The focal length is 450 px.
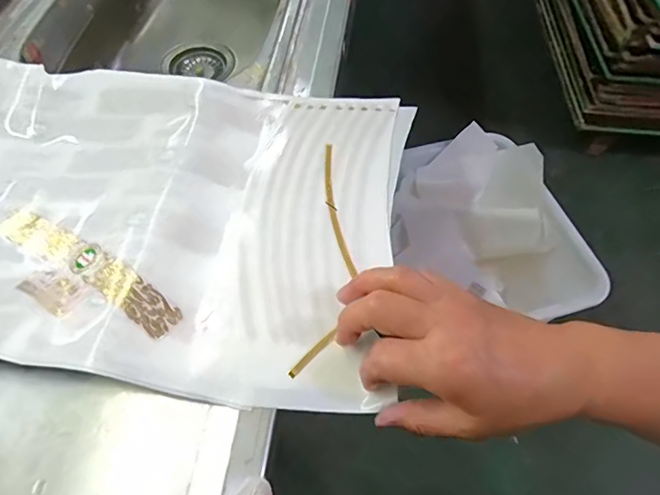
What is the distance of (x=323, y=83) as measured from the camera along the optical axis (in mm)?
461

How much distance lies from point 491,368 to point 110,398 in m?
0.239

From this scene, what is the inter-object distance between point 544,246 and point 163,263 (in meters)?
0.799

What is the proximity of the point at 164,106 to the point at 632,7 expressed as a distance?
1.196 meters

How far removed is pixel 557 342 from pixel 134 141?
36.7 centimetres

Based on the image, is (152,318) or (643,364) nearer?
(643,364)

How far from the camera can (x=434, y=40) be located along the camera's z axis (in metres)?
1.650

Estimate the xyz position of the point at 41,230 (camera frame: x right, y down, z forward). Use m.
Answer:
(-0.230, -0.013, 0.361)

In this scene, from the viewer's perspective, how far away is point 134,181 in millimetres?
374

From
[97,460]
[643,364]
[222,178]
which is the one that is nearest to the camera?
[643,364]

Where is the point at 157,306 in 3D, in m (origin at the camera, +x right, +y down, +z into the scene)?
(-0.120, 0.041, 0.315)

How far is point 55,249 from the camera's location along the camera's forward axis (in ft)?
1.145

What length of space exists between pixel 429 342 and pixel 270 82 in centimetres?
32.8

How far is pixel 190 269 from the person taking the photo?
1.083 ft

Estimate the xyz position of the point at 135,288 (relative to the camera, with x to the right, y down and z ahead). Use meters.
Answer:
(-0.136, 0.029, 0.316)

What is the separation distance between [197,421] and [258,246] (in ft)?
0.418

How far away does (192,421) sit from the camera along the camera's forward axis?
0.291 m

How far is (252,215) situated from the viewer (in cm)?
35.8

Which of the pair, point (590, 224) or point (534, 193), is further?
point (590, 224)

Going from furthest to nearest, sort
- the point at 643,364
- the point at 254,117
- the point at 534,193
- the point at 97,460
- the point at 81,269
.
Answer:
the point at 534,193
the point at 254,117
the point at 81,269
the point at 97,460
the point at 643,364

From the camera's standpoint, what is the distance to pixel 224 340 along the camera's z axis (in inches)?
12.04

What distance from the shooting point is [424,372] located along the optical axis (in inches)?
9.64

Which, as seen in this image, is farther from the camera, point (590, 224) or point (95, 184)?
point (590, 224)
